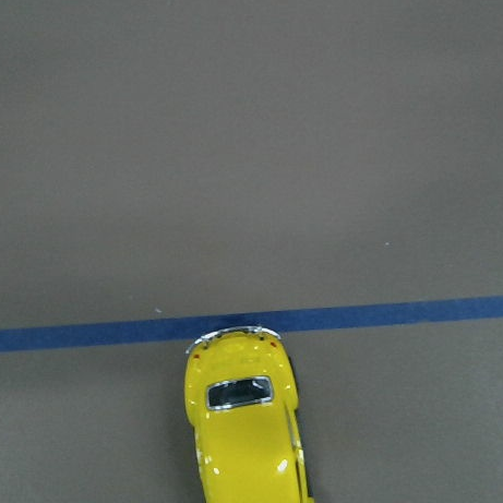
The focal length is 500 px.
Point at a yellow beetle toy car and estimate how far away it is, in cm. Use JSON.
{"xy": [240, 388], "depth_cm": 19.0}
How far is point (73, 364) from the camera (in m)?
0.225
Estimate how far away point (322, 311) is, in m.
0.228
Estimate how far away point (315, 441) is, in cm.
22.3
